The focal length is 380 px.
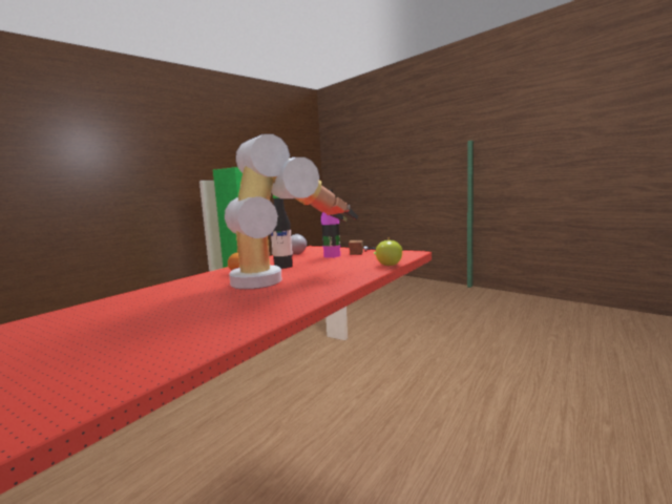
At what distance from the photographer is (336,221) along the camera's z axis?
1.282 meters

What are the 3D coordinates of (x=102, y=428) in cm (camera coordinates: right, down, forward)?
(-25.8, 19.5, 41.7)

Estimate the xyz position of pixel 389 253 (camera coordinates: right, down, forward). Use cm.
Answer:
(15.1, 0.4, 107.2)

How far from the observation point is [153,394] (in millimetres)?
466

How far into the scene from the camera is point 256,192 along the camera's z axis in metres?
0.921

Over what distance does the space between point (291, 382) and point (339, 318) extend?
68.7cm

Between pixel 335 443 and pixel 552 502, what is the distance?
2.721ft

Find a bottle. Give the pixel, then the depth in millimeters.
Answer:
(281, 237), 1134 millimeters

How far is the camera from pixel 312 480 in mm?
1453

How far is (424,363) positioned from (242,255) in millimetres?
1754

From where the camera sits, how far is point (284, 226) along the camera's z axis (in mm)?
1132

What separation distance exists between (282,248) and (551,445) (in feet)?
4.611

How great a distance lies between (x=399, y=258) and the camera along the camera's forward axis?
3.565 ft

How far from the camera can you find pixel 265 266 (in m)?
0.955

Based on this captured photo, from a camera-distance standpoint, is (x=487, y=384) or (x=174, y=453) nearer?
(x=174, y=453)

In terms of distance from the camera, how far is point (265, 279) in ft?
3.039

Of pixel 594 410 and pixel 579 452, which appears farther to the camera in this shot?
pixel 594 410

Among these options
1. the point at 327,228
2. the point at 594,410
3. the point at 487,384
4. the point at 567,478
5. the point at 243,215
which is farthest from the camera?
the point at 487,384
